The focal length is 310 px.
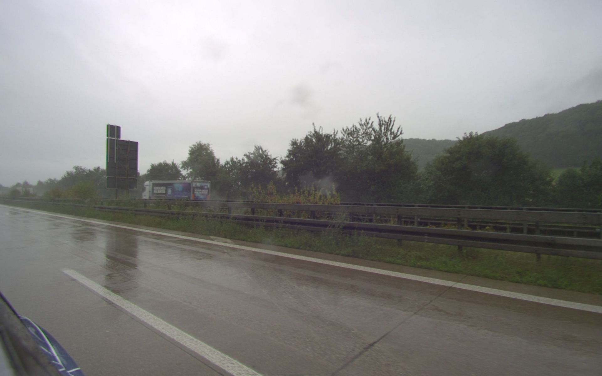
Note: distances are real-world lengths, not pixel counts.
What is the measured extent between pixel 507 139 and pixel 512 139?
61cm

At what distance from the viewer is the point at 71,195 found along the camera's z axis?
2620 cm

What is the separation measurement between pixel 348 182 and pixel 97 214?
25107 millimetres

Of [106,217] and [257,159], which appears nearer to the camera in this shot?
[106,217]

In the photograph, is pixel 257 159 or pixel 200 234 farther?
pixel 257 159

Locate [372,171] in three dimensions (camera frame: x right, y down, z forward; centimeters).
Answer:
(802, -155, 3318)

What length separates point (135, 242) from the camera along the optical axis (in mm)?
16419

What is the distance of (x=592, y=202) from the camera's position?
912 inches

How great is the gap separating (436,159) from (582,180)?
1107 centimetres

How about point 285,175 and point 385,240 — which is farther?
point 285,175

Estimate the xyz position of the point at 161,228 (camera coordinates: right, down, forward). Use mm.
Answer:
(-5863, 1749, 13586)

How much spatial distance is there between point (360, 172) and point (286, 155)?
11464 mm

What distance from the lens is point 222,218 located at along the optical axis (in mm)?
11242

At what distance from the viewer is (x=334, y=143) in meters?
38.8

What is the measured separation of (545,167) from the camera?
26.0 meters

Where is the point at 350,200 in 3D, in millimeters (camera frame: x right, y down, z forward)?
(6102, 1463, 35625)

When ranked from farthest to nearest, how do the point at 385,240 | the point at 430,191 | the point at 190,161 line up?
the point at 190,161
the point at 430,191
the point at 385,240

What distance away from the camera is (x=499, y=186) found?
87.7 feet

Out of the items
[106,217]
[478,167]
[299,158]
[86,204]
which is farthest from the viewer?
[299,158]

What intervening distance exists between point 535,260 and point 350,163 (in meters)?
30.5

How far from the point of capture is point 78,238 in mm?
10853

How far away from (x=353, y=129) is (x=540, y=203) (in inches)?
772

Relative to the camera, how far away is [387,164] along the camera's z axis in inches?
1250
